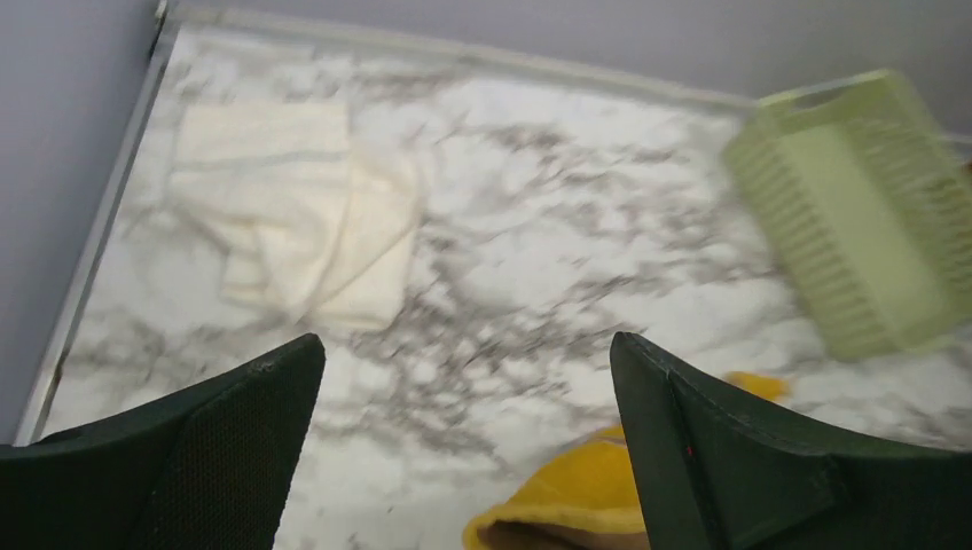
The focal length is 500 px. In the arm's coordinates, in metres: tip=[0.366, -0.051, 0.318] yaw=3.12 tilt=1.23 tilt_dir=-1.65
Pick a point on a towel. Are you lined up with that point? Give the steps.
Towel: at (305, 203)
Where the gripper would land, going straight down: (415, 422)
Gap right in the picture ≈ -0.110 m
Gap up in the picture ≈ 0.189 m
Picture right, in the arm's axes = (cos(yaw), sin(yaw)) = (cos(3.12), sin(3.12)) = (-1.000, 0.022)
Picture up, in the arm's axes = (-sin(yaw), cos(yaw)) = (-0.022, -1.000)
Move = gap right × picture right + gap up × picture up = -0.110 × (-1.000, 0.022) + 0.189 × (-0.022, -1.000) = (0.106, -0.191) m
New position = tip + move = (0.366, -0.051) + (0.106, -0.191) = (0.472, -0.242) m
Length of the move = √(0.106² + (-0.191)²) = 0.218 m
Lined up (within 0.02 m)? 0.218 ≥ 0.02, so no
